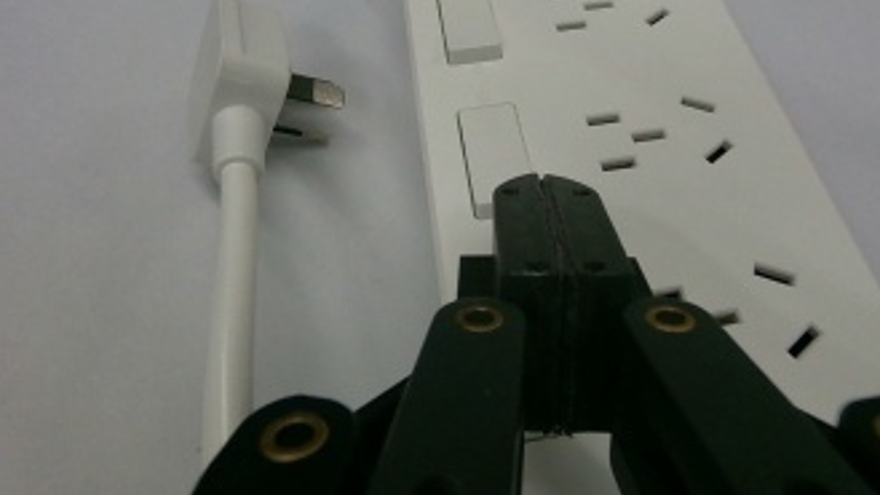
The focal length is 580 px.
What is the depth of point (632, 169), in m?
0.128
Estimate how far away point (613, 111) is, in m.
0.136
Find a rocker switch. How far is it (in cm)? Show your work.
Pixel: (493, 159)
Edge pixels: (468, 165), (526, 155)
Apparent size = sqrt((526 - 468)^2 + (165 - 155)^2) = 59 px
Real size ≈ 1.3 cm
Depth = focal length * real size / apparent size = 580 * 1.3 / 59 = 12.8 cm
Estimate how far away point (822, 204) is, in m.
0.123
